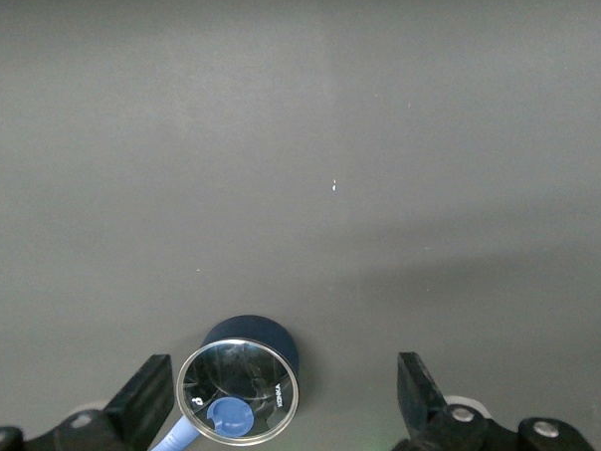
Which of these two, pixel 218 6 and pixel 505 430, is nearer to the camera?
pixel 505 430

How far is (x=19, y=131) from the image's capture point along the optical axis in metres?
0.558

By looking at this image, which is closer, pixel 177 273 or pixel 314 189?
pixel 314 189

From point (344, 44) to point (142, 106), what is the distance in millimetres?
288

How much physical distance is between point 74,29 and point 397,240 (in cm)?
53.0

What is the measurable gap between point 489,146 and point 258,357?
0.431 m

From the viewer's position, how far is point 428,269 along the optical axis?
572 mm

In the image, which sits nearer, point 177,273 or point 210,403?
point 210,403

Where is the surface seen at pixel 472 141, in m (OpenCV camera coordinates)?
(0.238, -0.116, 0.527)

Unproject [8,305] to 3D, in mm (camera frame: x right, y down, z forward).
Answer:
(-465, 127, 619)

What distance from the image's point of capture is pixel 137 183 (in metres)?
0.565

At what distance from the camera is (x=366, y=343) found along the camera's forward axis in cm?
60.3

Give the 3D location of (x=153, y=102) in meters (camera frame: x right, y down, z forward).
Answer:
(-0.202, -0.170, 0.539)

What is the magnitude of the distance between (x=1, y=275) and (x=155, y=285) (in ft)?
0.799

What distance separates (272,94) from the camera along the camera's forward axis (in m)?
0.529

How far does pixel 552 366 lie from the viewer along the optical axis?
595mm

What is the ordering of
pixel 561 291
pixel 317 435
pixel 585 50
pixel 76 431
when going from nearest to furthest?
pixel 76 431 → pixel 585 50 → pixel 561 291 → pixel 317 435

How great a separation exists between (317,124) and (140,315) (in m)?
0.401

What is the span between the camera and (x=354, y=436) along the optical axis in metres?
0.641

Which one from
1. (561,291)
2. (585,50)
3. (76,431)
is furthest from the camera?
(561,291)

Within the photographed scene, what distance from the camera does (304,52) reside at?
51.5 cm

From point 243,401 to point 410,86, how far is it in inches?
18.33

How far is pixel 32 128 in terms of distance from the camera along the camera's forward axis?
0.556 metres
